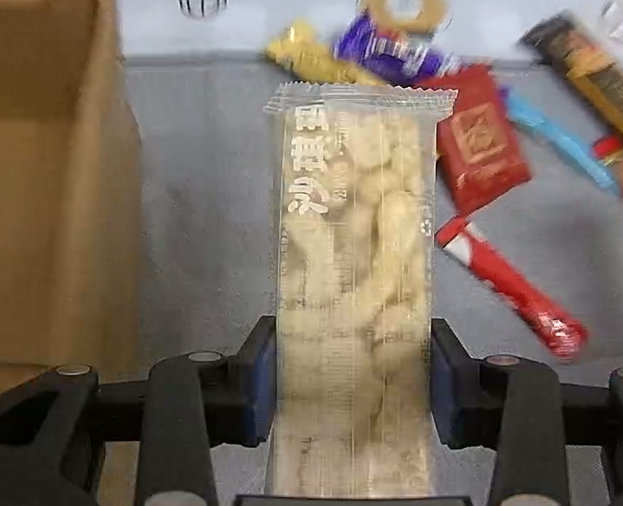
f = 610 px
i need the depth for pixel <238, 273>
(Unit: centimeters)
31 cm from the camera.
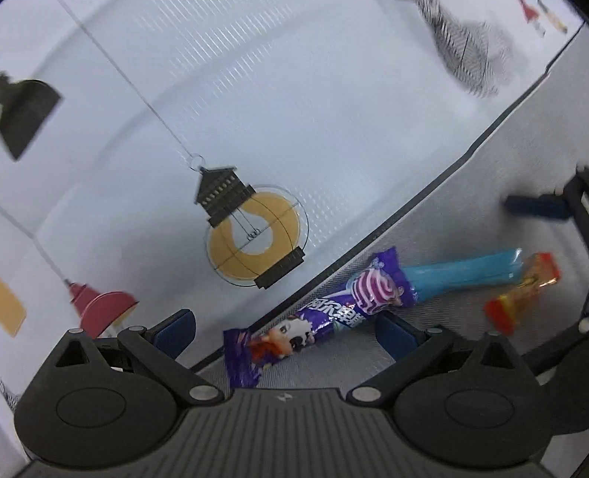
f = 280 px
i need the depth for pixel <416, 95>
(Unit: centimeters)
17 cm from the camera.
